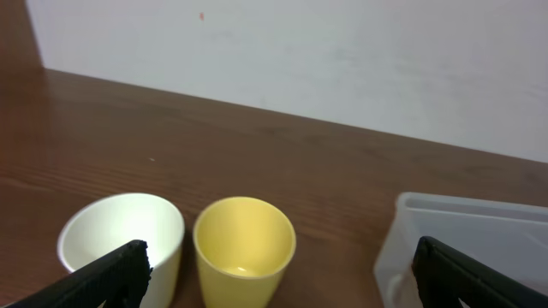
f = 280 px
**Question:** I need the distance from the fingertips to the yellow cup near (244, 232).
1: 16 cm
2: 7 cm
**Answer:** 1

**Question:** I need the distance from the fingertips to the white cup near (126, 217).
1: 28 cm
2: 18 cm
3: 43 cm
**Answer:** 2

